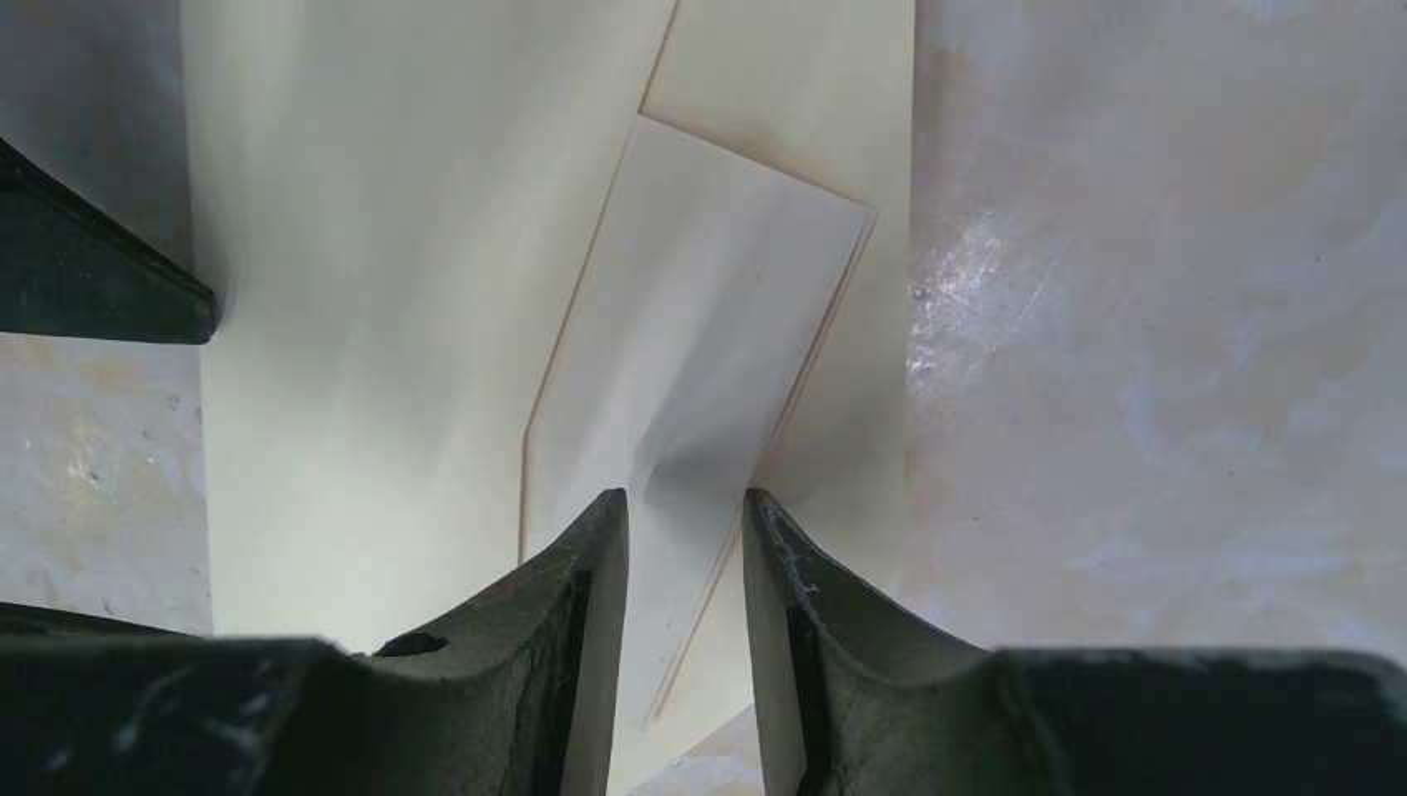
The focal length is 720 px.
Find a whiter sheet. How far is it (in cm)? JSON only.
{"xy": [725, 247], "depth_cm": 13.7}
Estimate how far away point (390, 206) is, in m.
0.145
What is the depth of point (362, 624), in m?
0.198
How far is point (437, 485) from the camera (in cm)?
17.3
